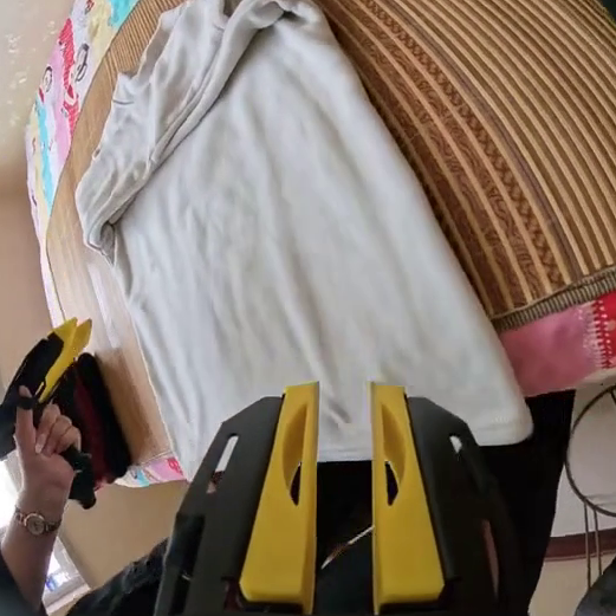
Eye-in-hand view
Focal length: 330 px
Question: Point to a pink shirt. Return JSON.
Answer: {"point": null}

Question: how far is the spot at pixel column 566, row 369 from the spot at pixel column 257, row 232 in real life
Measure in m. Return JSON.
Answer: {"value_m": 0.328}

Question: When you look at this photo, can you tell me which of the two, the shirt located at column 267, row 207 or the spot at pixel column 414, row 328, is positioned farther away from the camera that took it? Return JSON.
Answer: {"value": "shirt located at column 267, row 207"}

